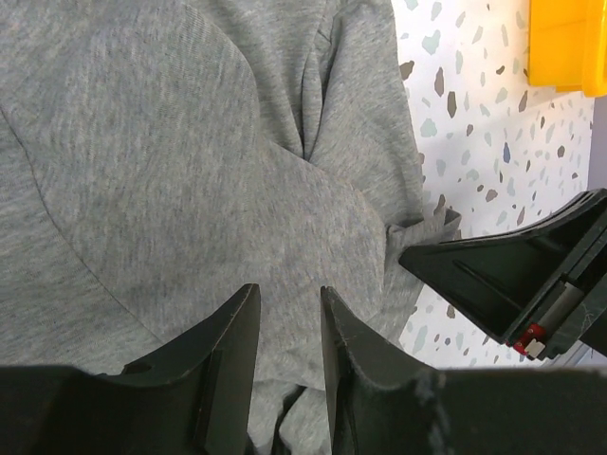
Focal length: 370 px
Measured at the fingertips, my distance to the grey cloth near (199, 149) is 7.2 cm.
